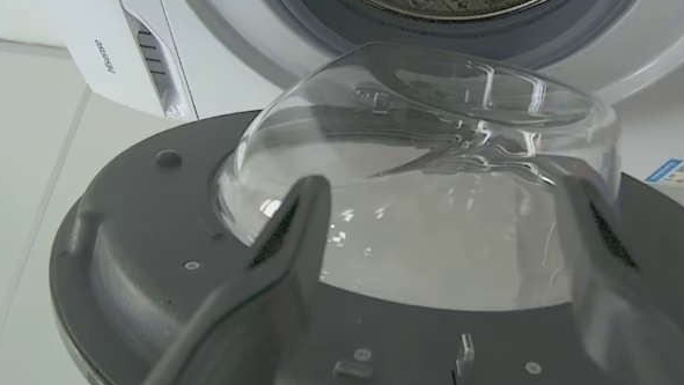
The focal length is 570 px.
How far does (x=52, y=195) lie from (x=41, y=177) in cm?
9.4

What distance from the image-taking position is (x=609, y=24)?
494mm

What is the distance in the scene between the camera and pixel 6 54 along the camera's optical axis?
1.905m

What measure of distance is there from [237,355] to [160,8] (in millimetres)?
528

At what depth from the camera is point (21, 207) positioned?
167.2 cm

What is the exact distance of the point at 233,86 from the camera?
63.4cm

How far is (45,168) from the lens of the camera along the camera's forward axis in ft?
5.649

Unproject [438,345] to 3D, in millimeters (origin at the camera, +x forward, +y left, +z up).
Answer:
(253, -42, -67)

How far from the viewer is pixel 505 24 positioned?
0.601m

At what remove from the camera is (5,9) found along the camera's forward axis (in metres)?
1.767

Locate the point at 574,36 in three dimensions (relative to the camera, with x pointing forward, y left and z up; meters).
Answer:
(0.518, -0.222, 0.151)

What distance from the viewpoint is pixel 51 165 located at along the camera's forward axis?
5.655 ft

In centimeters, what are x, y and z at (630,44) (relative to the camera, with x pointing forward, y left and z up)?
(50.9, -27.5, 14.2)

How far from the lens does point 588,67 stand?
0.548 m
